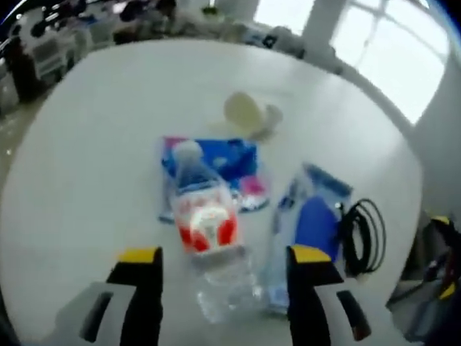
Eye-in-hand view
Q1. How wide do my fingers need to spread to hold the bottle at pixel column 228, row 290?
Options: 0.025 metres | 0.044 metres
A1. 0.044 metres

